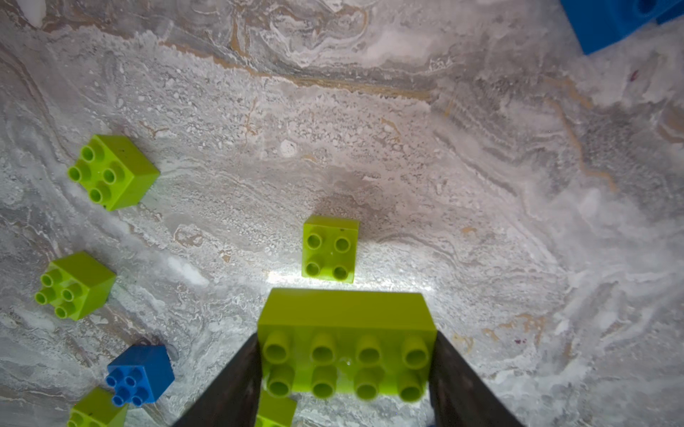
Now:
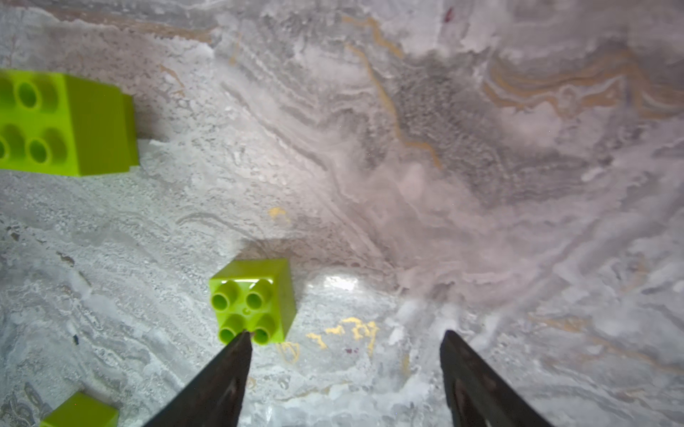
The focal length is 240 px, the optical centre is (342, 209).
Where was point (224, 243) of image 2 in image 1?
[418, 257]
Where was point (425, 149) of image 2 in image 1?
[603, 177]
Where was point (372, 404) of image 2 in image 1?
[534, 385]
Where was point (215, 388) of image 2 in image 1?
on the gripper
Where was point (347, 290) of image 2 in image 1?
[523, 291]
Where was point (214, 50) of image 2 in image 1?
[430, 106]
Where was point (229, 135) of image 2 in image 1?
[434, 171]
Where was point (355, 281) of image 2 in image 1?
[530, 283]
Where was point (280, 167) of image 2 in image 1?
[476, 195]
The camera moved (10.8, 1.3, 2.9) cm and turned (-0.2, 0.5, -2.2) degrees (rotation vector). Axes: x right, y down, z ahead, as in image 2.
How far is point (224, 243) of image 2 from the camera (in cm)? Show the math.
Match in image 1: (418, 257)
Lens distortion: small
With the camera's turn undone = (418, 257) rotated by (0.2, -0.5, 2.2) degrees = (414, 259)
Shift in x = 414 - 224 = 190 px
Pixels from centre = 414 - 342 = 72 px
Depth = (focal length · move right - pixels from centre · move ahead) / shift = (240 · 10.8 - 72 · 2.9) / 190 = (2592 - 208.8) / 190 = 2383.2 / 190 = 12.5 cm
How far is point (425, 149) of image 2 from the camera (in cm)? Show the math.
Match in image 1: (603, 177)
Lens distortion: small
With the camera's turn undone = (603, 177) rotated by (0.2, -0.5, 2.2) degrees = (600, 186)
Shift in x = 600 - 425 = 175 px
Pixels from centre = 600 - 342 = 258 px
Depth = (focal length · move right - pixels from centre · move ahead) / shift = (240 · 10.8 - 258 · 2.9) / 175 = (2592 - 748.2) / 175 = 1843.8 / 175 = 10.5 cm
